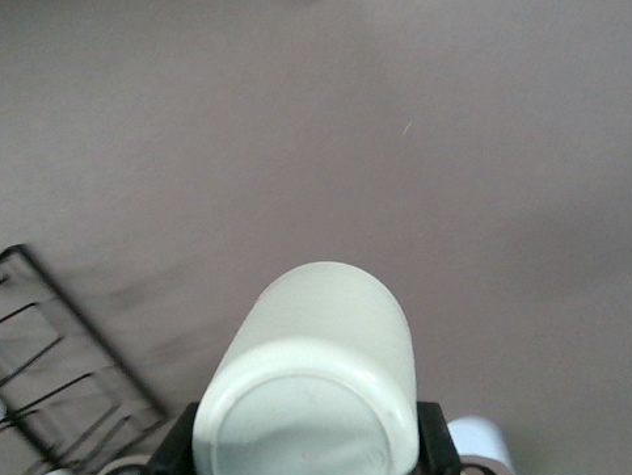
Input: For the log: distance between the light blue cup @ 479,444 and the mint green cup @ 314,395 in centimeters? Round it.
Output: I get 44 centimeters.
Input: Between the mint green cup @ 314,395 and the light blue cup @ 479,444, which is further from where the shot was taken?
Output: The light blue cup is the farther one.
Input: Point 293,453 and point 245,394: distance in centimeters? Round it.
Output: roughly 2 centimeters
Input: Which of point 19,445 and point 439,16 is at the front, depth-wise?
Output: I'd say point 439,16.
Input: For this image, determine the depth of point 163,337. (Unit: centimeters) Round it.
Output: Its depth is about 51 centimeters.
